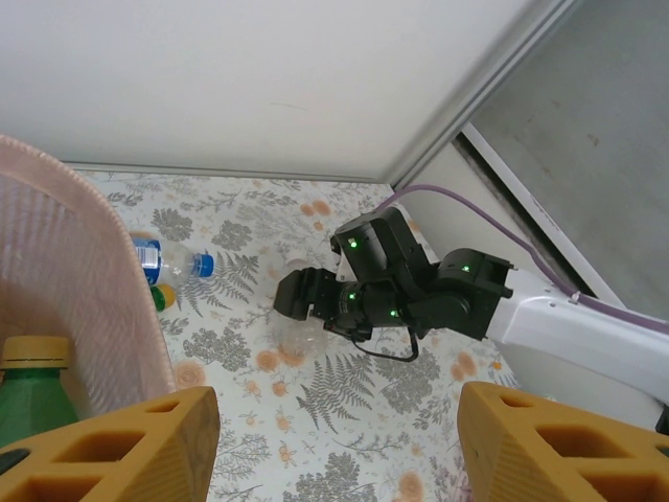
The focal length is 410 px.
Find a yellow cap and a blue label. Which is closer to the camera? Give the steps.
Yellow cap: at (24, 350), depth ≈ 22.5 cm
Blue label: at (147, 248), depth ≈ 48.1 cm
Compare the depths: 22.5 < 48.1
Answer: yellow cap
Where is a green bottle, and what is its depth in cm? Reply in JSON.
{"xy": [36, 407], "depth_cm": 21.9}
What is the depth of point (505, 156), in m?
0.909
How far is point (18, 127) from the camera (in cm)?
52.3
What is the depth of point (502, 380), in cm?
78.7
